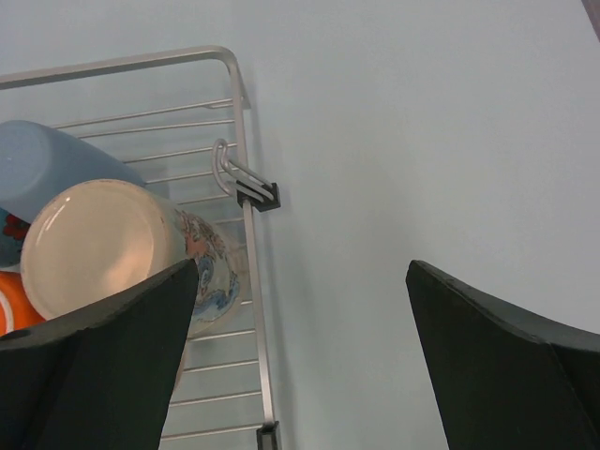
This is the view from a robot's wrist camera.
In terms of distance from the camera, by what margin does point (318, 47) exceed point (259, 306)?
About 126 mm.
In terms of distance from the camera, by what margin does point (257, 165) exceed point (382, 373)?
About 50 mm.
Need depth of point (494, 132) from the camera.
About 374 mm.
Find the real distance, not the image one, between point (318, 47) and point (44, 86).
About 308 mm.
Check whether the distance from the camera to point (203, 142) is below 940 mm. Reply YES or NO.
YES.
